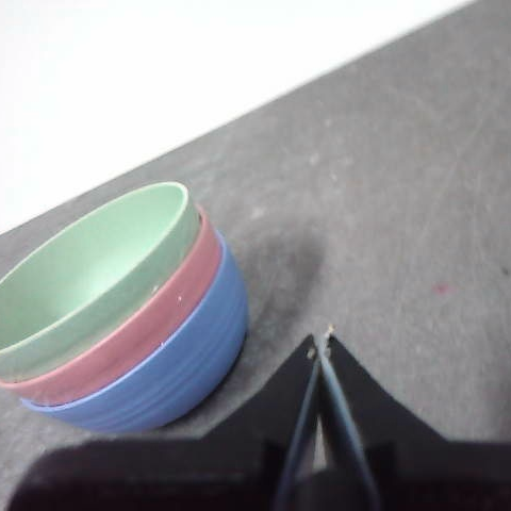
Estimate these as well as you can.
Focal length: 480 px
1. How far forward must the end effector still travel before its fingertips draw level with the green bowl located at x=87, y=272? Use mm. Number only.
202
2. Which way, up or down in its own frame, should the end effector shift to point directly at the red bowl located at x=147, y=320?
down
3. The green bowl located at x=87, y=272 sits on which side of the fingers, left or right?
left
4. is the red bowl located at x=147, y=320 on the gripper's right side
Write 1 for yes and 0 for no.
0
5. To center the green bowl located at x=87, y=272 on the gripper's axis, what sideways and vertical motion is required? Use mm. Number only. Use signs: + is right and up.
-166, -64
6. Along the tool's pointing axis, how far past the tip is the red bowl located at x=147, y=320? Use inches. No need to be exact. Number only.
4
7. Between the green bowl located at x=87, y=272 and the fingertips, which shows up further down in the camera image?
the fingertips
